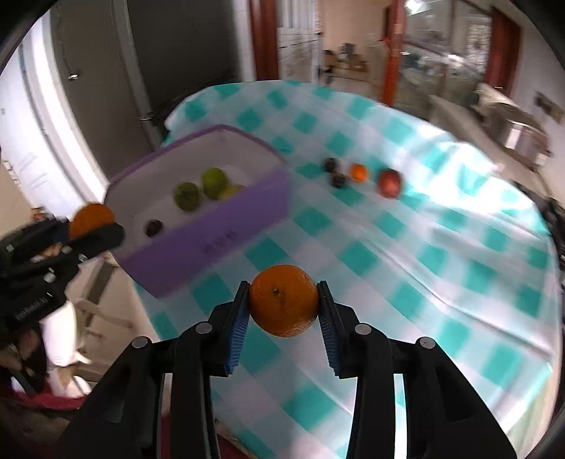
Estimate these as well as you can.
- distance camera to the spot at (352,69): 393.8cm.
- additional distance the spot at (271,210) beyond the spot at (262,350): 9.8cm.
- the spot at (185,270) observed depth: 31.6cm.
